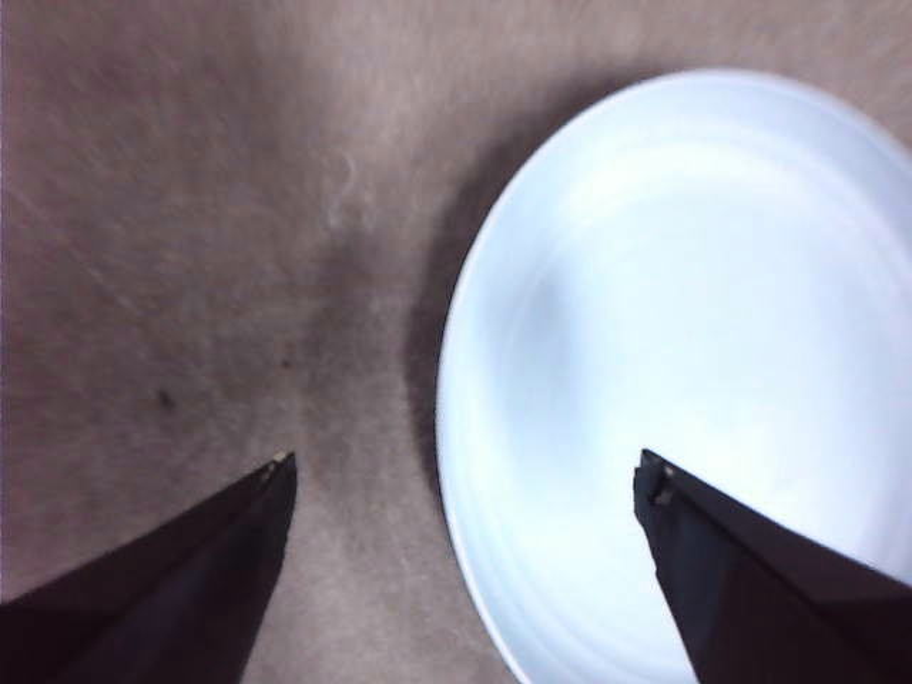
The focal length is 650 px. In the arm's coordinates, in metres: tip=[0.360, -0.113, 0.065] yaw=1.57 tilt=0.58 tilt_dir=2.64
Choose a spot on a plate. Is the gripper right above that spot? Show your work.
Plate: pixel (686, 285)
Spot straight below the gripper: (410, 481)
Offset right in the image ~ 0.086 m
Offset up in the image ~ 0.058 m
Image right, in the arm's axes = (cos(yaw), sin(yaw)) = (cos(1.57), sin(1.57)) = (0.001, 1.000)
Image up, in the arm's axes = (-sin(yaw), cos(yaw)) = (-1.000, 0.001)
Move = offset right * image right + offset up * image up = 0.086 * (0.001, 1.000) + 0.058 * (-1.000, 0.001) = (-0.058, 0.086) m
Target = tip + move = (0.360, -0.113) + (-0.058, 0.086) = (0.302, -0.027) m
Length of the move = sqrt((-0.058)**2 + 0.086**2) = 0.104 m
Lined up (within 0.02 m)? 0.104 >= 0.02, so no
